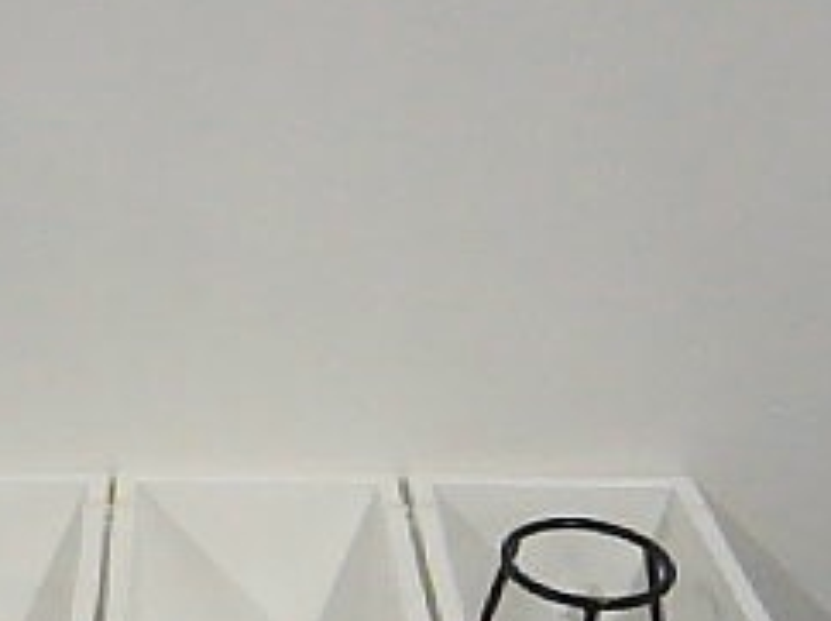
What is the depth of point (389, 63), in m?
0.831
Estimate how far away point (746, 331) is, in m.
0.888
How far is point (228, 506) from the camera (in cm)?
91.7
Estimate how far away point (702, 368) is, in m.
0.896
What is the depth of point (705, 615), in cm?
85.7
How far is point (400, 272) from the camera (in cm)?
87.2
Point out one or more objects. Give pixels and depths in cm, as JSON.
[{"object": "black wire tripod stand", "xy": [585, 564], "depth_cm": 92.0}]
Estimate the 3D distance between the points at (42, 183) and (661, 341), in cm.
33.2
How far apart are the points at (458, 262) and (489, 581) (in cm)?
17.9
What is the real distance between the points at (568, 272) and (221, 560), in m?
0.241
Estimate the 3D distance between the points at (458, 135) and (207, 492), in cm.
23.1
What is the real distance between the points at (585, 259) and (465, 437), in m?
0.114
